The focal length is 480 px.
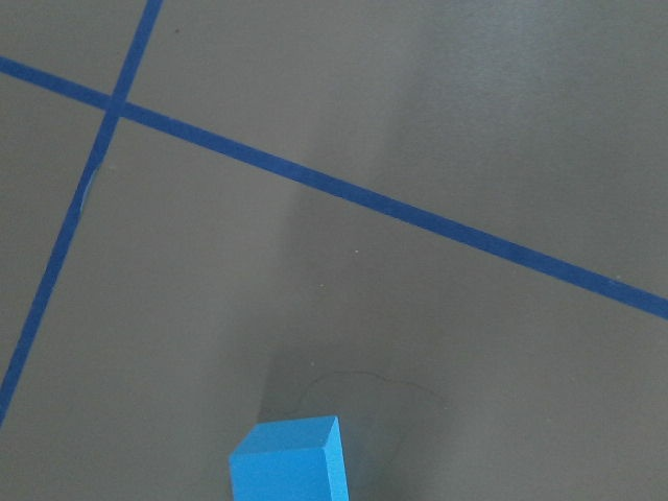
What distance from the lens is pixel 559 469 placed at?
25.4 cm

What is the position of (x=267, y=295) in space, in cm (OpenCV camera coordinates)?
(-3.7, 2.7, 27.2)

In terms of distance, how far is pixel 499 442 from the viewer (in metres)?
0.257

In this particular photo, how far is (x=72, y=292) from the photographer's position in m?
0.284

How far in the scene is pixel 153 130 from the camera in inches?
11.00

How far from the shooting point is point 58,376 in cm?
28.4

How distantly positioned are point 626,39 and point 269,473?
0.923 feet

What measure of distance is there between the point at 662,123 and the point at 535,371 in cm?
14.5

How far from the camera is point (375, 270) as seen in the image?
0.265 m

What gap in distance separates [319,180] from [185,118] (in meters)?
0.087

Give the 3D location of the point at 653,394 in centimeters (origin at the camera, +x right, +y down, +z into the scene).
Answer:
(16.6, 7.5, 24.9)

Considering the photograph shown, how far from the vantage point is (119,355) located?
0.920ft

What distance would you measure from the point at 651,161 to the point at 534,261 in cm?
7.9

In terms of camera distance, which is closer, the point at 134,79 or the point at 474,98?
the point at 474,98

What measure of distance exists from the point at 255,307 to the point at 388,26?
17.3 centimetres

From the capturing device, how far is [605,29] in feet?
0.831

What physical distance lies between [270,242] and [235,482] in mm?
122

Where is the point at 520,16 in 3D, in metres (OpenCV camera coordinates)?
(0.100, -0.125, 0.258)

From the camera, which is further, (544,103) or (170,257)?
(170,257)

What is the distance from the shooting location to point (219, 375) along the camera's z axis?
274mm

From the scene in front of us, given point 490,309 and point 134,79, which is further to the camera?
point 134,79
